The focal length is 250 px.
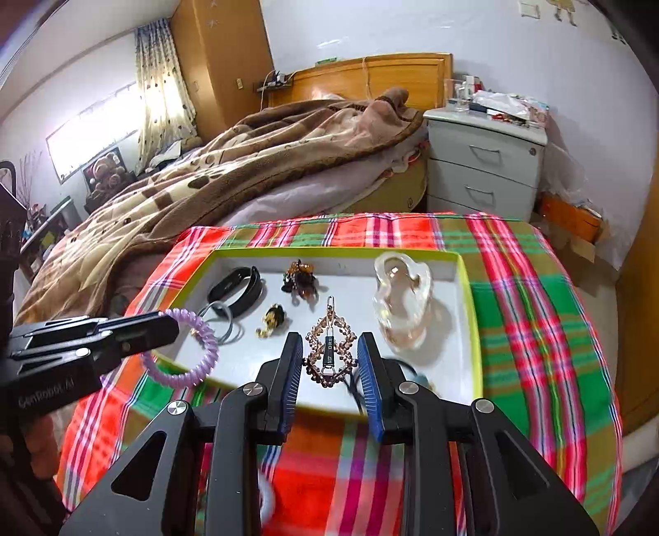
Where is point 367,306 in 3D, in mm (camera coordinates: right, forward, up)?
(36, 227, -27)

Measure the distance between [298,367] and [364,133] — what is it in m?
0.778

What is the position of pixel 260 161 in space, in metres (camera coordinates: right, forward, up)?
(-0.160, 0.550, 0.277)

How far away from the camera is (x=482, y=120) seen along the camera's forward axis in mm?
538

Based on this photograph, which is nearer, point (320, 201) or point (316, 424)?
point (316, 424)

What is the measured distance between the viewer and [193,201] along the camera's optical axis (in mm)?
485

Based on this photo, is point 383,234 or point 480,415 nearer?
point 480,415

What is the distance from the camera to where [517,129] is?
47.2 cm

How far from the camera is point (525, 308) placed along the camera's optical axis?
187 mm

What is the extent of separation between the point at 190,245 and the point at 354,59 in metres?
1.354

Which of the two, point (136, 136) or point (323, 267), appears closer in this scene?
point (323, 267)

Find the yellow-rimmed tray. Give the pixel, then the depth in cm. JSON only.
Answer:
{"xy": [474, 330], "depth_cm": 15.6}

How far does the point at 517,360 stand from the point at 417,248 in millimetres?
163

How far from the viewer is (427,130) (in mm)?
707

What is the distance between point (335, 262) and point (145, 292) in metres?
0.275

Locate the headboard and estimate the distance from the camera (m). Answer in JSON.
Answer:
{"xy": [390, 74], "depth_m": 0.929}

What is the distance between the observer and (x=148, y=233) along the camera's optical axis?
48.9 centimetres

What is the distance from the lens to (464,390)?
14.7 cm

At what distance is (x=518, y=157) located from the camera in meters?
0.510
